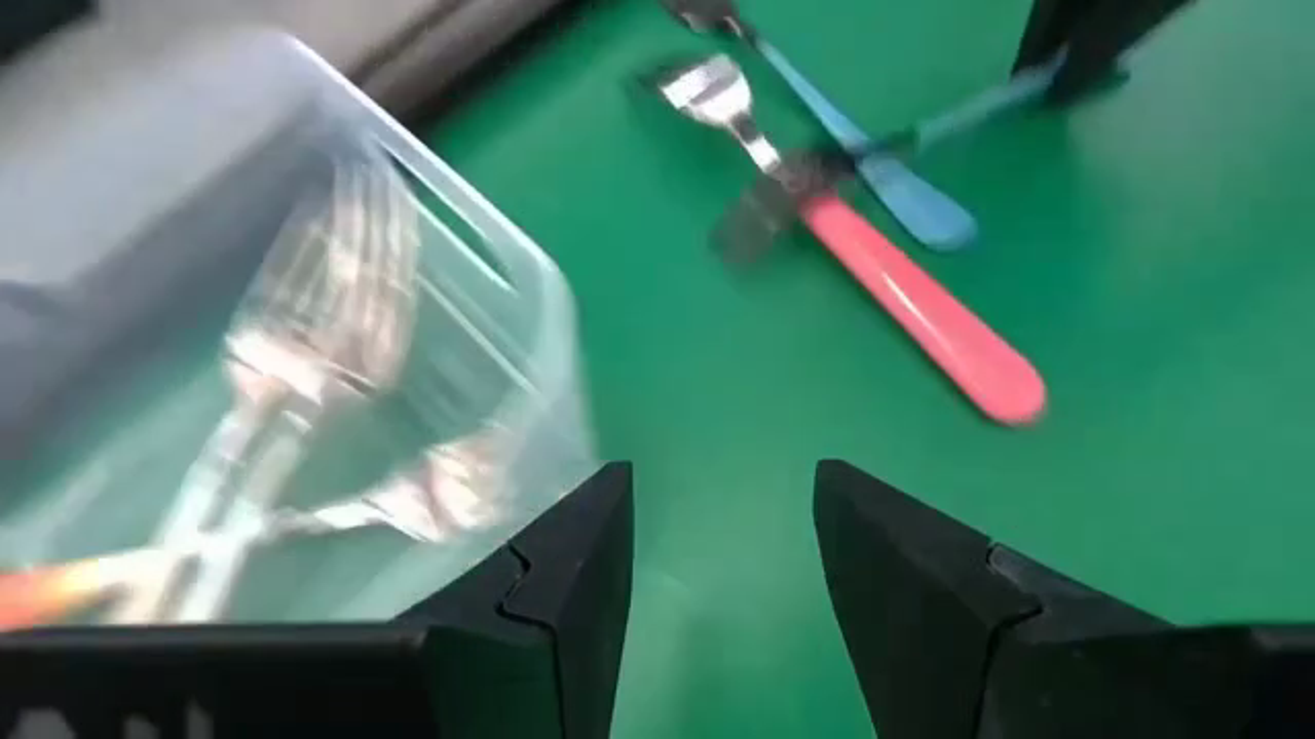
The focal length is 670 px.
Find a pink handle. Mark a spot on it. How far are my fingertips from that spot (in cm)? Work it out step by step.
Where the fingertips would meet: pixel (725, 492), depth ~ 11.0 cm
Pink handle: pixel (979, 360), depth ~ 18.4 cm
Ahead = object depth - fingertip depth = 18.4 - 11.0 = 7.4 cm
Right of the fingertips ~ 7.7 cm
Down from the fingertips ~ -2.4 cm
Total distance = sqrt(ahead**2 + right**2 + down**2) = sqrt(7.4**2 + 7.7**2 + (-2.4)**2) = 10.9 cm
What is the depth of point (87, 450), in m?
0.213
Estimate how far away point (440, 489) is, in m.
0.180
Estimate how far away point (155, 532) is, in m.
0.196
